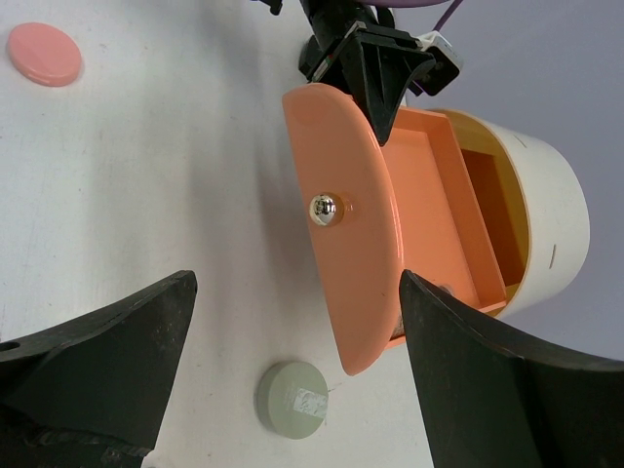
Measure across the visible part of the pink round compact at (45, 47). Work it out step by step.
Real span ≈ 5.9 cm
Endpoints: (45, 23), (45, 85)
Apparent span = 85 − 23 = 62 px
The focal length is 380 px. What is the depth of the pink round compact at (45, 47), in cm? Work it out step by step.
Depth = focal length × real span ÷ apparent span = 380 × 5.9 ÷ 62 = 36.2 cm
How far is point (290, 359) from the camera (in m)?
0.433
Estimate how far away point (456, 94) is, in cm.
62.5
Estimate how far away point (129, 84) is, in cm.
40.1
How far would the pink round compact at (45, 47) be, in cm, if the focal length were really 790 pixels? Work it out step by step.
Depth = focal length × real span ÷ apparent span = 790 × 5.9 ÷ 62 = 75.2 cm
